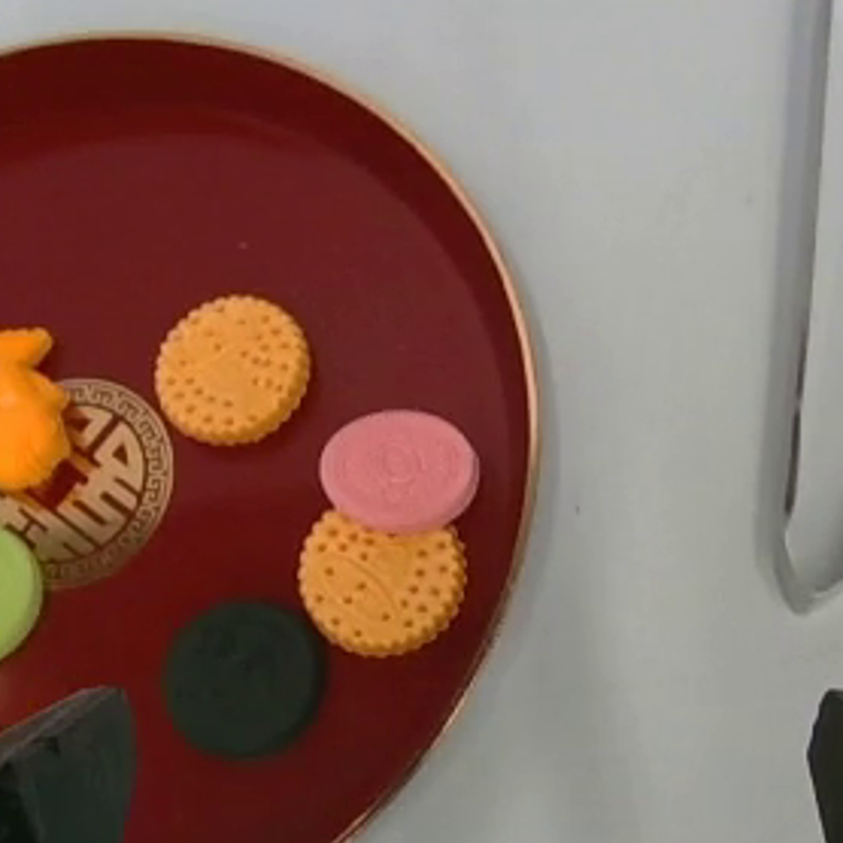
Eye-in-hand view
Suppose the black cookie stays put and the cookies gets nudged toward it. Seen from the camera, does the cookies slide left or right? Left.
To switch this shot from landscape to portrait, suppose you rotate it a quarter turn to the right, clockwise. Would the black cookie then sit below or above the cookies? Above.
